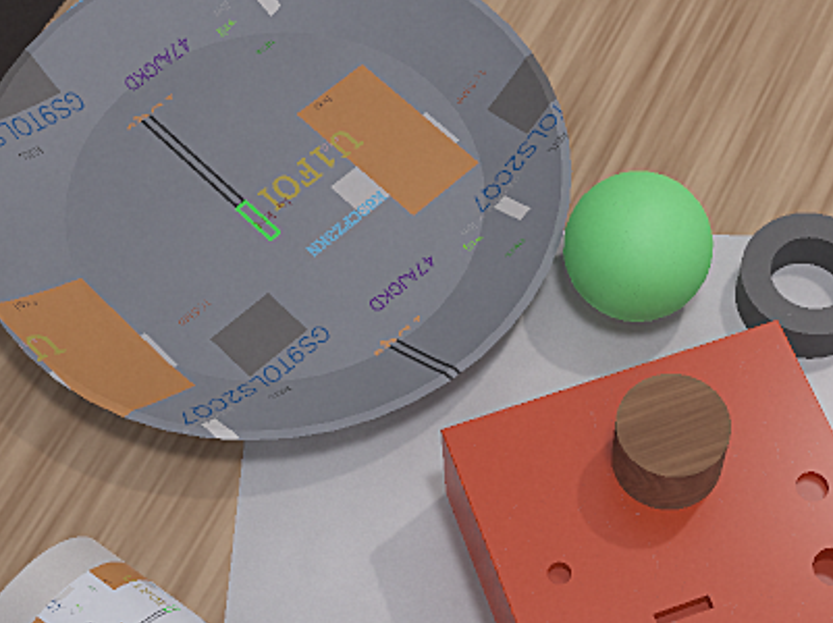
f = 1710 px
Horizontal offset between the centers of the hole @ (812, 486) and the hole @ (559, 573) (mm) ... 91 millimeters
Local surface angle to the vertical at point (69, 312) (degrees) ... 60 deg
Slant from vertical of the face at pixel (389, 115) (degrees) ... 90 deg
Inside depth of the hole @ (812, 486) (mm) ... 4 millimeters
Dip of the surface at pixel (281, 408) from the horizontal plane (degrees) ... 32 deg
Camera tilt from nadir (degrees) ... 31 deg
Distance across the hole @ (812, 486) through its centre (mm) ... 11 millimeters
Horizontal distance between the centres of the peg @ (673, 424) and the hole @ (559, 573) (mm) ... 56 millimeters
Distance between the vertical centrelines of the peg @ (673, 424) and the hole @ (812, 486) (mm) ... 50 millimeters
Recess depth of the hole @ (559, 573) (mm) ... 5 millimeters
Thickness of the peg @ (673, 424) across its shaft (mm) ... 38 millimeters
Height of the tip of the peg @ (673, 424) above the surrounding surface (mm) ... 26 millimeters
